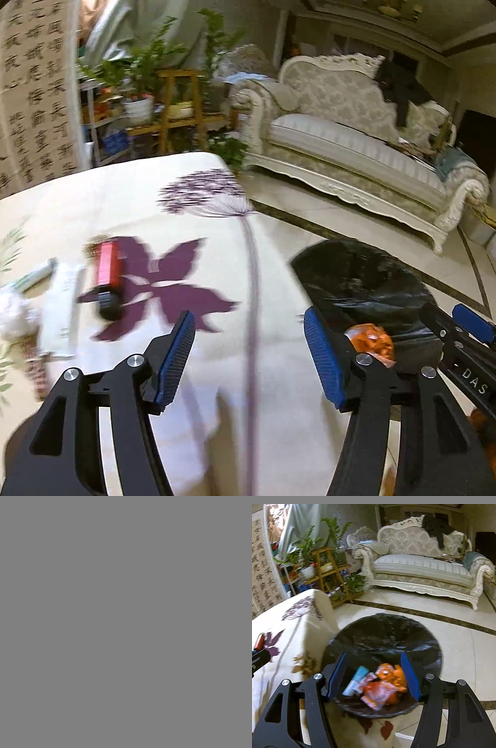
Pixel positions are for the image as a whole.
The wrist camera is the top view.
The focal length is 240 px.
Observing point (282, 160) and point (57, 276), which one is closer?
point (57, 276)

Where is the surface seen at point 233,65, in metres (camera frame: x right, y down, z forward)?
(-0.189, -2.320, 2.317)

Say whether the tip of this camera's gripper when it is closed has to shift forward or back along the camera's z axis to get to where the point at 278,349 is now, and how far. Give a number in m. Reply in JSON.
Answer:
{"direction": "forward", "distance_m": 0.021}

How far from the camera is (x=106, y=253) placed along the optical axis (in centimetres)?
17.4

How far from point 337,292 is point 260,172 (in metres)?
1.457

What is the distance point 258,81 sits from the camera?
124.2 centimetres

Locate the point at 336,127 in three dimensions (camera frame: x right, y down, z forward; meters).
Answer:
(0.588, -0.811, 1.336)

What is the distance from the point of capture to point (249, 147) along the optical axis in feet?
4.935

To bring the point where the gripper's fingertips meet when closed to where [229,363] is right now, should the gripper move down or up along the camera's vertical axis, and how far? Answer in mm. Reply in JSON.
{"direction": "down", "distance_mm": 37}

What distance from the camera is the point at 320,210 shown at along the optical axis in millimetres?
1436

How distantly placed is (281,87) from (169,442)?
1958mm

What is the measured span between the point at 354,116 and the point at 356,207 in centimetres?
78.4

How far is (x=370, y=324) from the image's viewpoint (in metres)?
0.294

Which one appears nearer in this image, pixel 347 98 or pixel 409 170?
pixel 409 170

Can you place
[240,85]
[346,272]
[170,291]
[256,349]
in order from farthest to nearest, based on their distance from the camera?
[240,85] → [346,272] → [170,291] → [256,349]

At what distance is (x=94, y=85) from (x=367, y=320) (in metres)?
1.399

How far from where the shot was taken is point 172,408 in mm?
114

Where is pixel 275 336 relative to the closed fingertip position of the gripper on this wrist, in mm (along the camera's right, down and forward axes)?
(19, 23, 28)

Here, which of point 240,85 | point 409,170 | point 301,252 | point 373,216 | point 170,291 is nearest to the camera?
point 170,291

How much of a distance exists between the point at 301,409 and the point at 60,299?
209mm

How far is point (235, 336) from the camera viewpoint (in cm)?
15.5

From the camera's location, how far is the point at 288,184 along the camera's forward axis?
1.614 m

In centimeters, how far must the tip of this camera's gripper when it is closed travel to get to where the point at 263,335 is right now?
3.8

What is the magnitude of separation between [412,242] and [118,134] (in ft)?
6.591

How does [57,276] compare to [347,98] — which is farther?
[347,98]

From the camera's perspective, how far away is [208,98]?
41.98 inches

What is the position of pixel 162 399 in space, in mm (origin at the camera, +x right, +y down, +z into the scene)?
(-28, 48, 60)
